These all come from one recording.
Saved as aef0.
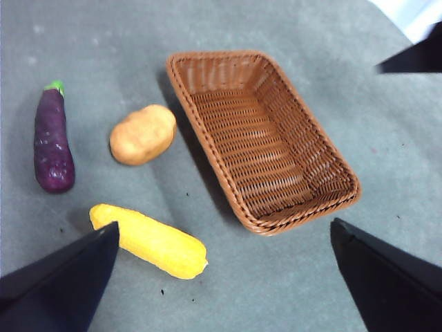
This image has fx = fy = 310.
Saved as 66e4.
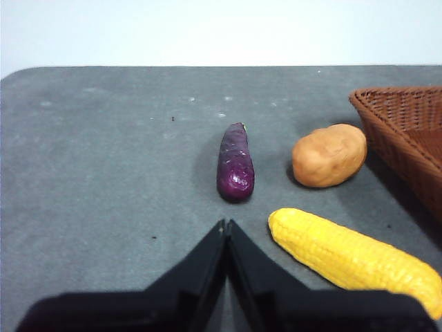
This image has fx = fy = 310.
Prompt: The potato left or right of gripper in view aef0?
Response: Left.

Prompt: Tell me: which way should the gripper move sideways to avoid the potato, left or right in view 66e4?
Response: Left.

